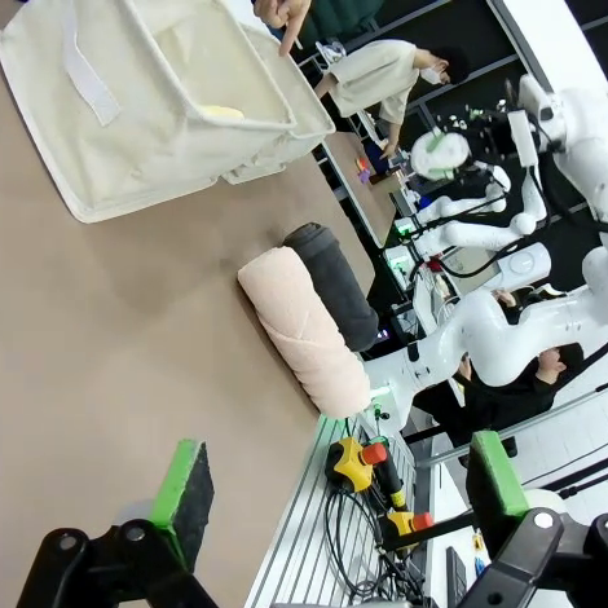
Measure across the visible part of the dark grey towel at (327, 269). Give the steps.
Real span ≈ 20.6 cm
Endpoints: (301, 226), (373, 343)
Span in the image = √((373 − 301)² + (343 − 226)²) = 137 px
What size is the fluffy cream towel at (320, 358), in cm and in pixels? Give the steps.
Real span ≈ 21.4 cm
Endpoints: (261, 257), (353, 414)
Span in the image = √((353 − 261)² + (414 − 257)²) = 182 px
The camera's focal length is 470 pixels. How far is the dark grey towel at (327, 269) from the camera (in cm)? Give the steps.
Distance from the camera = focal length × real span ÷ span in the image = 470 × 20.6 ÷ 137 = 70.7 cm
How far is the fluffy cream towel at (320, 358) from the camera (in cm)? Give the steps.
Distance from the camera = focal length × real span ÷ span in the image = 470 × 21.4 ÷ 182 = 55.3 cm
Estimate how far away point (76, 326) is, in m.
0.29
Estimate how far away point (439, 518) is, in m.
1.16
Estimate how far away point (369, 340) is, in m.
0.71
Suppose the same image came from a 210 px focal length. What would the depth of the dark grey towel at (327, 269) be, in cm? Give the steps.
Distance from the camera = focal length × real span ÷ span in the image = 210 × 20.6 ÷ 137 = 31.6 cm
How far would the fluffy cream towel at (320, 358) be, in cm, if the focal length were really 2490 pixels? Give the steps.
Distance from the camera = focal length × real span ÷ span in the image = 2490 × 21.4 ÷ 182 = 292.8 cm
